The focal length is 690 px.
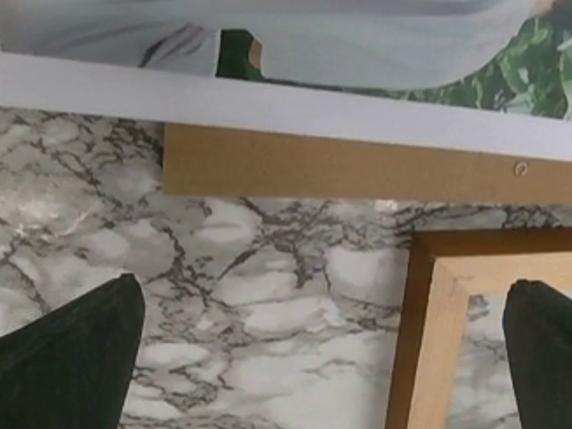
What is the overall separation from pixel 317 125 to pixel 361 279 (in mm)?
61

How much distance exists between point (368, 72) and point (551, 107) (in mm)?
66

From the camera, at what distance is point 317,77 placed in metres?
0.202

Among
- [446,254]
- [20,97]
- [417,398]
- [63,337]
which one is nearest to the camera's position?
[63,337]

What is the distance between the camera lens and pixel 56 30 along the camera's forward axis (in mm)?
185

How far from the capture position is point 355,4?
0.195 m

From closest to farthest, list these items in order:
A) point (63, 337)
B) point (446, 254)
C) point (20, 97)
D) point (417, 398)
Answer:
point (63, 337), point (20, 97), point (446, 254), point (417, 398)

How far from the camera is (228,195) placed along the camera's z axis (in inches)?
8.42

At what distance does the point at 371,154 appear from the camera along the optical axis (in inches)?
8.52

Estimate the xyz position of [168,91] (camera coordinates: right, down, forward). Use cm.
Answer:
(-3.2, -3.4, 19.6)

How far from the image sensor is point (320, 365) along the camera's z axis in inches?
9.85

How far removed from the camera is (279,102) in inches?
7.99

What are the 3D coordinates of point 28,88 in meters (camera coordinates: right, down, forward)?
(-0.068, -0.034, 0.190)

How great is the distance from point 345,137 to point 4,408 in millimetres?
139

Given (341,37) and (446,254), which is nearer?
(341,37)

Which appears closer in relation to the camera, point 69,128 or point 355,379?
point 69,128

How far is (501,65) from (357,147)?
52 millimetres

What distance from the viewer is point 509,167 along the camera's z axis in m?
0.226

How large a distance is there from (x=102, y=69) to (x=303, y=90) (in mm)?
56

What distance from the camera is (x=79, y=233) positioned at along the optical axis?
8.41 inches

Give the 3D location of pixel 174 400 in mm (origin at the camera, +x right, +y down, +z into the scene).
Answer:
(-39, 65, 245)

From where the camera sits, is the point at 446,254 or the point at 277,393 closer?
the point at 446,254
